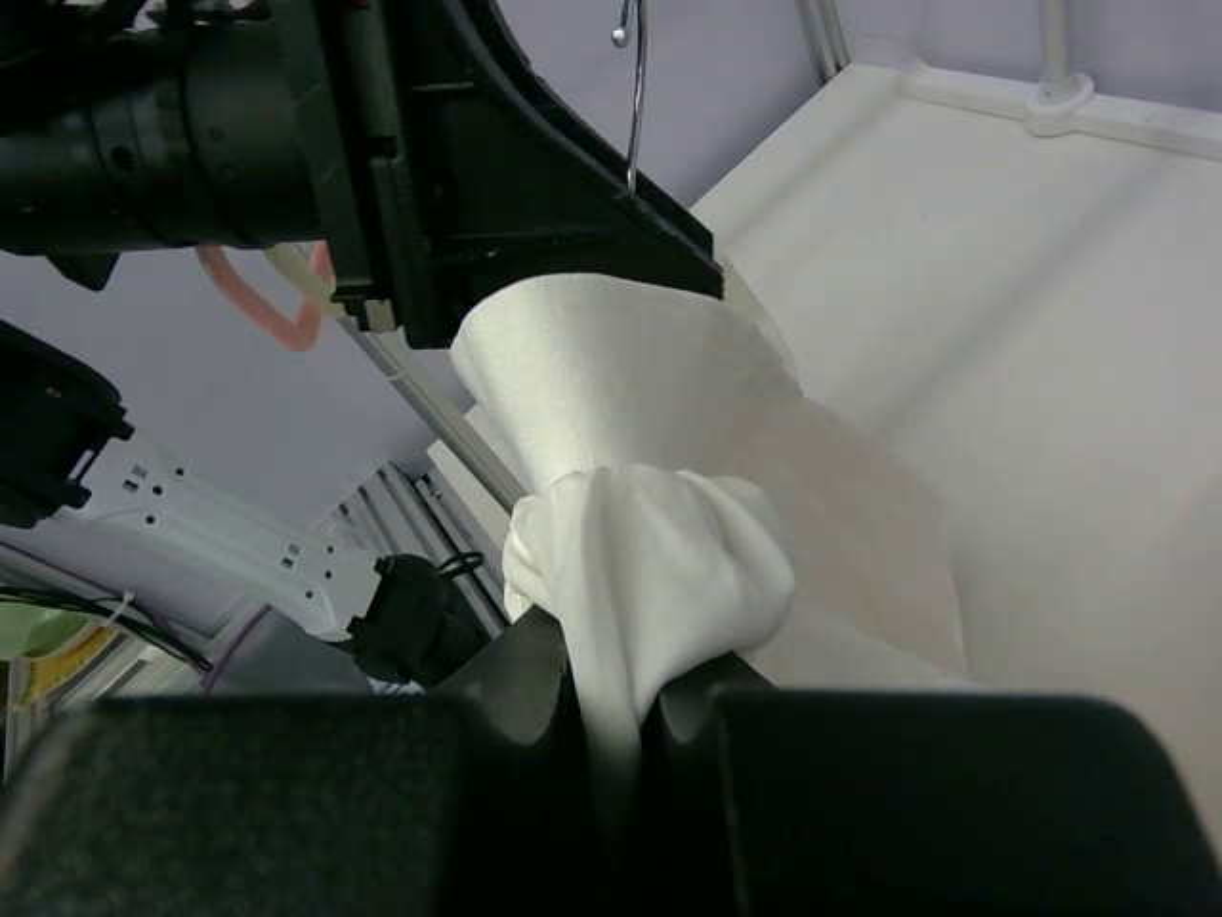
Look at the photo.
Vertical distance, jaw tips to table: 40cm
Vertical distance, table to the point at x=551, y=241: 41cm
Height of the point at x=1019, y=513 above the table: 0cm
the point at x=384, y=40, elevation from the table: 47cm
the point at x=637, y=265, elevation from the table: 40cm
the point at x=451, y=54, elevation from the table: 46cm
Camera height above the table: 51cm
